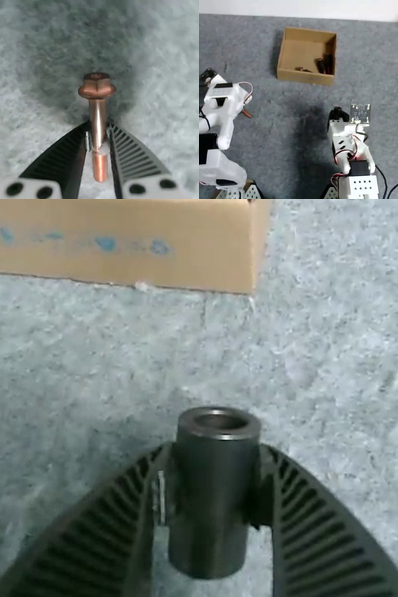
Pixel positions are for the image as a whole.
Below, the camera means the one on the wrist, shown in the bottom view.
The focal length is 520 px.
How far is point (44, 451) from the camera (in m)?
0.191
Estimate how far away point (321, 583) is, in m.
0.085
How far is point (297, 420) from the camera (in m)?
0.192
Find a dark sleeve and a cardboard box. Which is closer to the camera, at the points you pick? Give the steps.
Dark sleeve: at (213, 482), depth ≈ 11.8 cm
Cardboard box: at (79, 242), depth ≈ 21.5 cm
Depths: 11.8 < 21.5
Closer to the camera: dark sleeve
